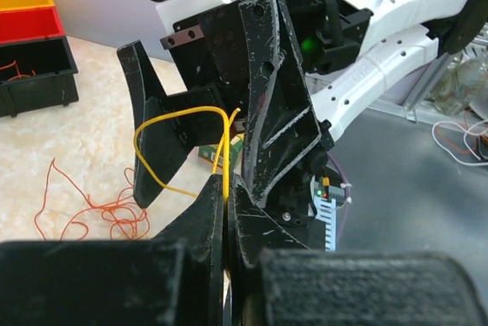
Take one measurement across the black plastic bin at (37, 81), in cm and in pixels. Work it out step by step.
True span ≈ 13.4 cm
Edge pixels: (18, 42), (27, 111)
Span in the image = sqrt((27 - 18)^2 + (111 - 42)^2) = 70 px
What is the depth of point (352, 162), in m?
0.65
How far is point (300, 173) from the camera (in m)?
0.54
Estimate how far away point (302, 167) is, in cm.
50.7
